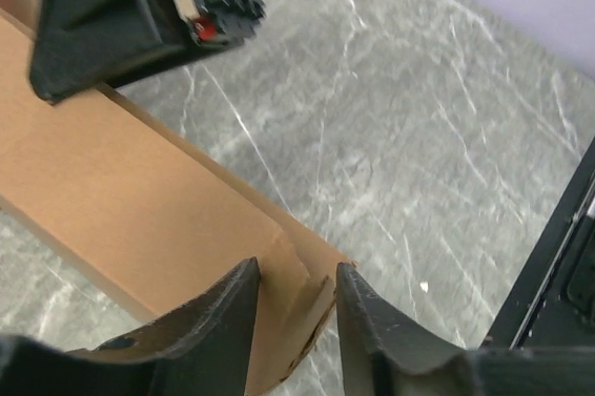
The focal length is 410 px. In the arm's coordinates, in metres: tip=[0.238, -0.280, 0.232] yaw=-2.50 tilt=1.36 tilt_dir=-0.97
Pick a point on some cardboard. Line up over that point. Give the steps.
Cardboard: pixel (128, 201)
Spot straight below the gripper: (290, 284)
Gap right in the picture ~ -0.070 m
Gap up in the picture ~ 0.033 m
Picture right, in the arm's axes = (cos(yaw), sin(yaw)) = (cos(-2.50), sin(-2.50)) = (-0.801, -0.598)
Picture up, in the arm's axes = (-sin(yaw), cos(yaw)) = (0.598, -0.801)
Move = gap right * picture right + gap up * picture up = -0.070 * (-0.801, -0.598) + 0.033 * (0.598, -0.801) = (0.076, 0.015) m
Goal = tip + move = (0.238, -0.280) + (0.076, 0.015) = (0.314, -0.265) m
Length of the move = sqrt(0.076**2 + 0.015**2) = 0.077 m
Lined up before the move (within 0.02 m)? 0.077 >= 0.02, so no
